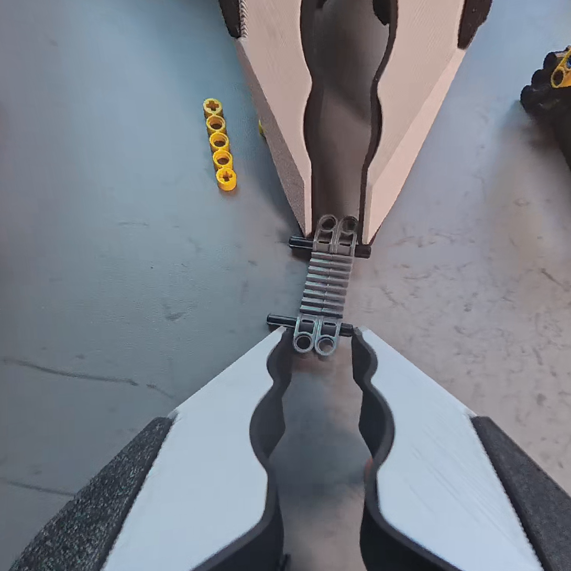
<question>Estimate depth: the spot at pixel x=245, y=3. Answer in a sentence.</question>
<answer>In camera coordinates, the spot at pixel x=245, y=3 has a depth of 5.6 in.</answer>
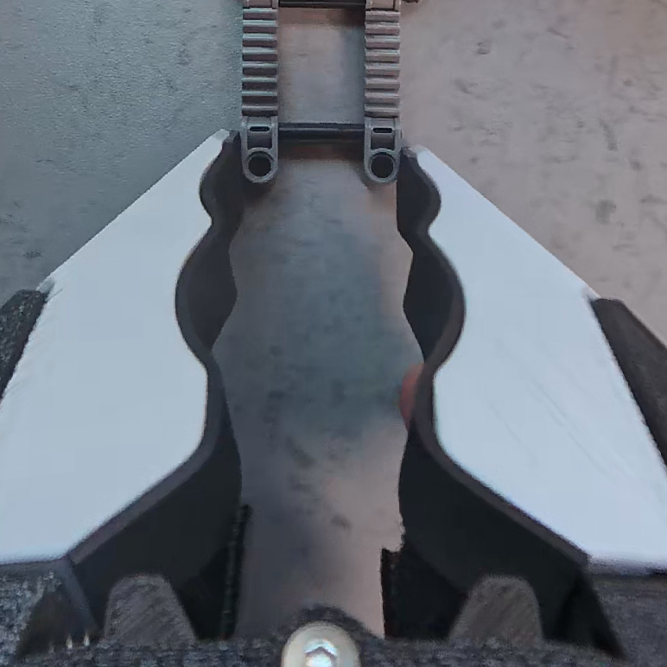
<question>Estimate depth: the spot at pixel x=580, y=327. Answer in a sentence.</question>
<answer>In camera coordinates, the spot at pixel x=580, y=327 has a depth of 3.5 in.</answer>
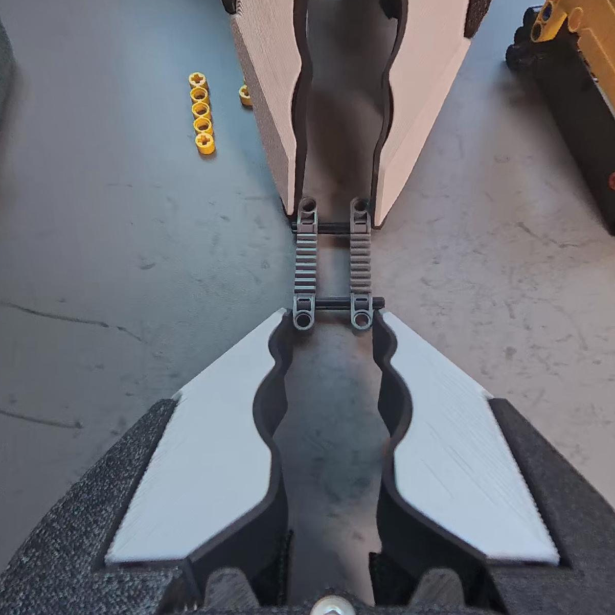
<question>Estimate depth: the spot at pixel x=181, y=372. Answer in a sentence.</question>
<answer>In camera coordinates, the spot at pixel x=181, y=372 has a depth of 6.0 in.</answer>
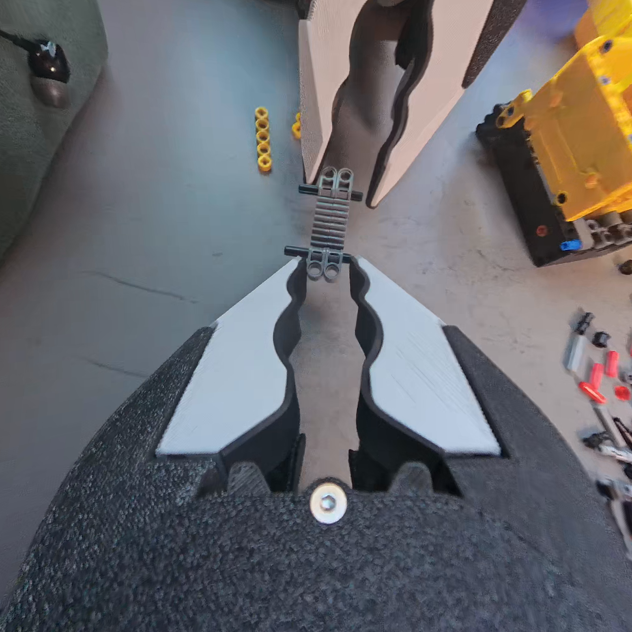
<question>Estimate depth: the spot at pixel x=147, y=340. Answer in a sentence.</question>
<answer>In camera coordinates, the spot at pixel x=147, y=340 has a depth of 6.1 in.</answer>
